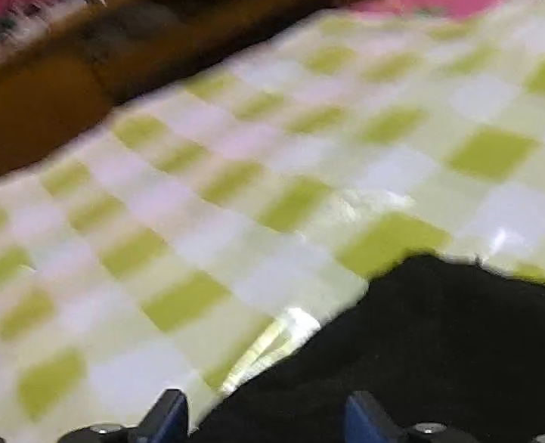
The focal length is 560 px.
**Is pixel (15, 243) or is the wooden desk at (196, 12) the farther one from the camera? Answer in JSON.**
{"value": "wooden desk at (196, 12)"}

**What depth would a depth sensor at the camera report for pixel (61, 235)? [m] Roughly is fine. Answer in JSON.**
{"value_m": 0.56}

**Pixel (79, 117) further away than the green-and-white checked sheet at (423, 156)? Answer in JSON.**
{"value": true}

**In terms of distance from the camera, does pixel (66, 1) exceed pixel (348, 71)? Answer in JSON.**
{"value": true}

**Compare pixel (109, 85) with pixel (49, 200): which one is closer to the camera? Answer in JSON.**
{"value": "pixel (49, 200)"}

